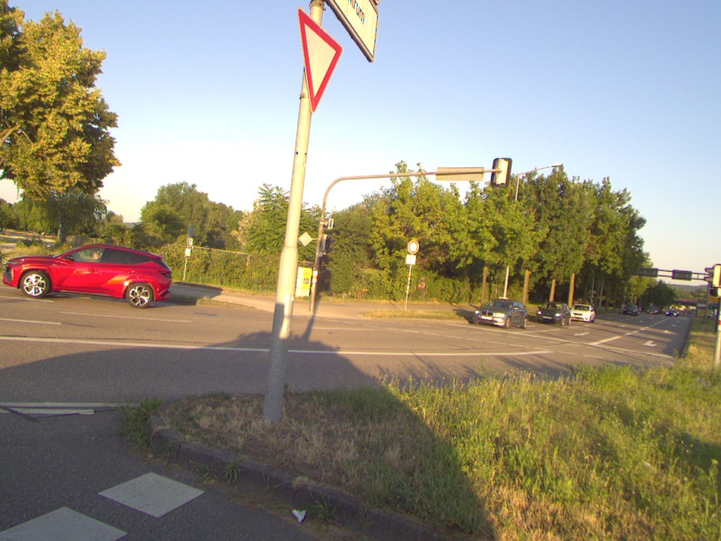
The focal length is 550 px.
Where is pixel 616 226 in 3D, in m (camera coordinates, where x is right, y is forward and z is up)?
(24.54, 56.06, 4.10)

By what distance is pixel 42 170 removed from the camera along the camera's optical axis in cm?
1845

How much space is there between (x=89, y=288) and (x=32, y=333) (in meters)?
6.21

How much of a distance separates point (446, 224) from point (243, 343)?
944 inches

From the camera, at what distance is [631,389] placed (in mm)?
8881

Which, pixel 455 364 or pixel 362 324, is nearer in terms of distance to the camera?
pixel 455 364

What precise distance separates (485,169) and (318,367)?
12.6 m

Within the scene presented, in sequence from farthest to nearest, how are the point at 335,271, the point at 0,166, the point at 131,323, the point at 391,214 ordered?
1. the point at 391,214
2. the point at 335,271
3. the point at 0,166
4. the point at 131,323

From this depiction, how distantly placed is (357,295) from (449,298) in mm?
11267

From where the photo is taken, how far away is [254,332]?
13092 millimetres

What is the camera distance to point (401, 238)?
3326cm

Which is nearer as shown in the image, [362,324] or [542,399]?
[542,399]

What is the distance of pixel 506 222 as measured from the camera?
32919mm

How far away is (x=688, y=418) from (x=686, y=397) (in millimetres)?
2021

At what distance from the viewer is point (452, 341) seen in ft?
56.9

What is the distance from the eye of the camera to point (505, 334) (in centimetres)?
2384

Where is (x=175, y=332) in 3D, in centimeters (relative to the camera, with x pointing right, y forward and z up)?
(-385, 1120, -125)

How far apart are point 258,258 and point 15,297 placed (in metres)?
16.8

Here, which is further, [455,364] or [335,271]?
[335,271]

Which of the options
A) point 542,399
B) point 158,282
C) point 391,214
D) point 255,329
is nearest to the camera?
point 542,399

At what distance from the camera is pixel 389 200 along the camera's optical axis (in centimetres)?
3673

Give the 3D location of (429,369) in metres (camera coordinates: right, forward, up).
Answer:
(1.29, 10.62, -1.80)

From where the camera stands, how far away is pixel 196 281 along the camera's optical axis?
91.6 ft
